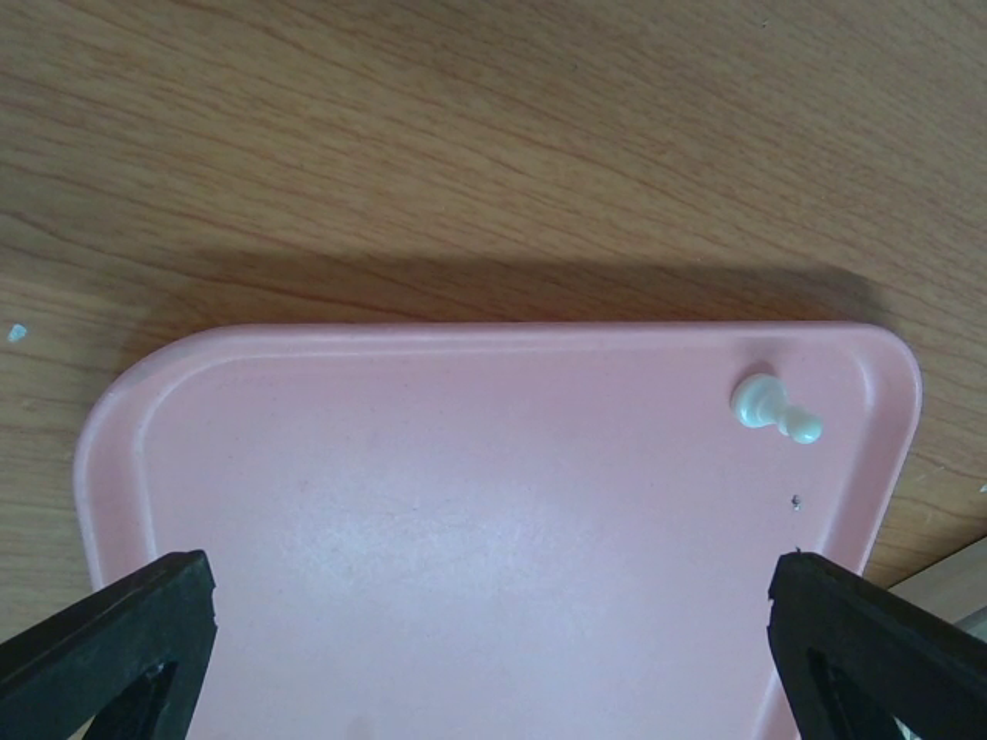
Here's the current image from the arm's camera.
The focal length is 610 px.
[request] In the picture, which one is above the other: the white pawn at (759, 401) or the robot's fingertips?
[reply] In the picture, the white pawn at (759, 401) is above the robot's fingertips.
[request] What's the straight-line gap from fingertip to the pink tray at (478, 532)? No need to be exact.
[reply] Close to 70 mm.
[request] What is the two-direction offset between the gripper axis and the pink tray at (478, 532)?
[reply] Go 4 mm left and 37 mm down.
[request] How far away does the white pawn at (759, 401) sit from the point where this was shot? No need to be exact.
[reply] That's 168 mm.
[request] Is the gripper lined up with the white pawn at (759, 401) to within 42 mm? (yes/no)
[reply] no
